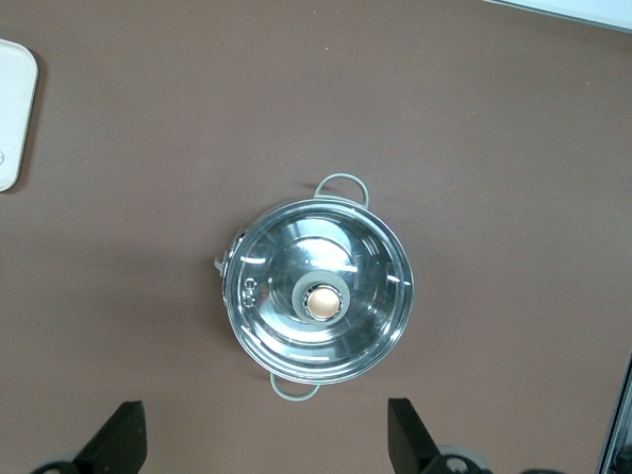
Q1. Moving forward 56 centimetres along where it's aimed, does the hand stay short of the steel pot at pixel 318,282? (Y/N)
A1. N.

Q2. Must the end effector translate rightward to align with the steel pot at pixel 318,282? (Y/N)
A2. Y.

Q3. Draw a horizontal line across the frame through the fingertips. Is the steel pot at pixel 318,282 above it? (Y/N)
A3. Y.

